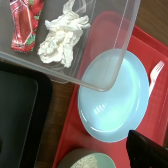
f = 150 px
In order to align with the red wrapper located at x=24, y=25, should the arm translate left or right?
left
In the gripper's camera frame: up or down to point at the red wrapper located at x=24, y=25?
up
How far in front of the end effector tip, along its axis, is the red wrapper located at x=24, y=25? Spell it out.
one hundred fifty-five millimetres
